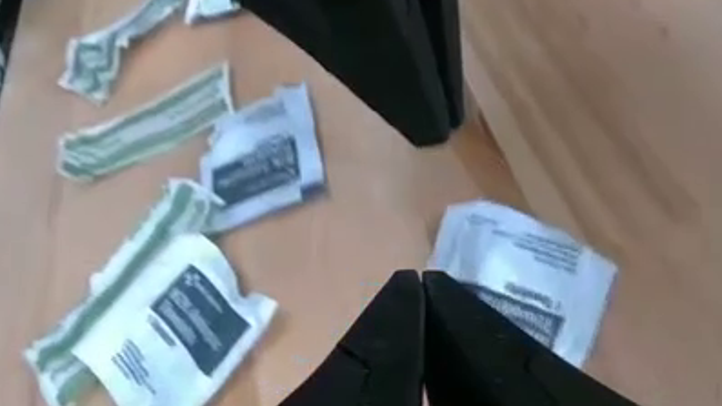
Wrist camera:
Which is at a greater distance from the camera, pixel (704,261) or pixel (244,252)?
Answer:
Pixel (244,252).
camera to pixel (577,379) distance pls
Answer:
About 6.5 centimetres.
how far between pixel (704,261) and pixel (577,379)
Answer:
About 10.4 centimetres.
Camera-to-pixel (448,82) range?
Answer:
About 16.8 centimetres.
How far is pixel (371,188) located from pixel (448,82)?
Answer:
About 4.7 centimetres.
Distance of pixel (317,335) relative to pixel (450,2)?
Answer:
About 10.4 centimetres.
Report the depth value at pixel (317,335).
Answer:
About 17.6 centimetres.
